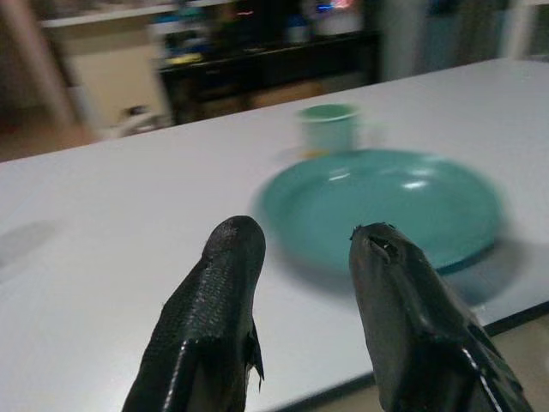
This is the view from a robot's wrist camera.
Operator: What's the depth to the spot at (67, 228)?
a) 42.5 cm
b) 66.4 cm
Robot: a)
Operator: What's the depth to the spot at (315, 376)?
a) 42.4 cm
b) 80.4 cm
c) 11.8 cm
d) 22.3 cm
Robot: d)
Operator: What's the depth to the spot at (457, 260)?
a) 6.1 cm
b) 16.0 cm
c) 25.9 cm
d) 9.8 cm
Robot: c)
